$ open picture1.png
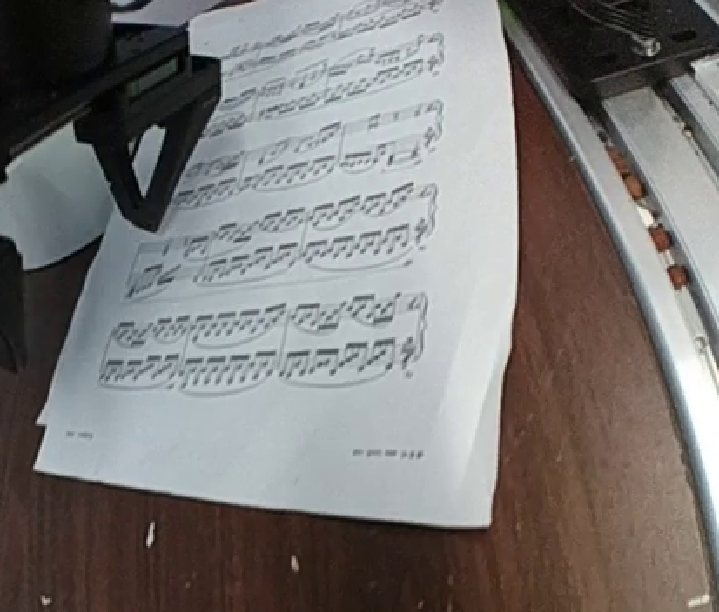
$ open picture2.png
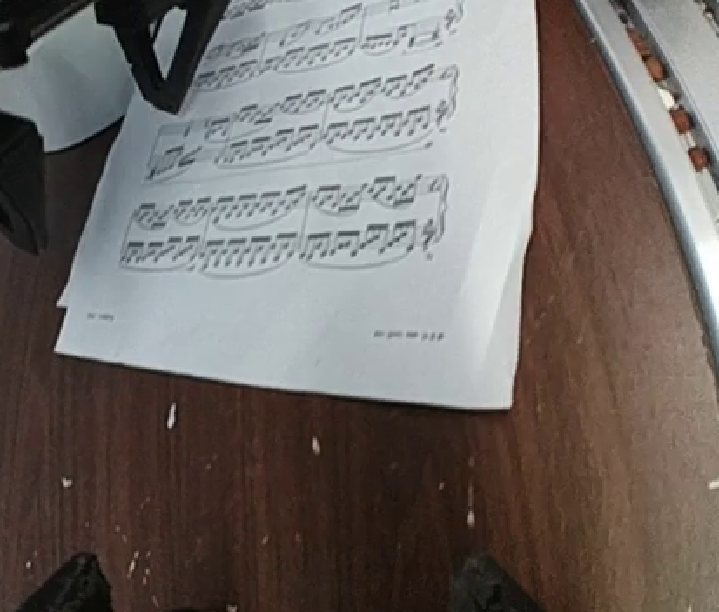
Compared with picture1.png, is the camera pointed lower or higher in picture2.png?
Lower.
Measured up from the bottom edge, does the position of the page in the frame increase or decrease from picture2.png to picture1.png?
Decrease.
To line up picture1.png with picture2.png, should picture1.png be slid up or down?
Up.
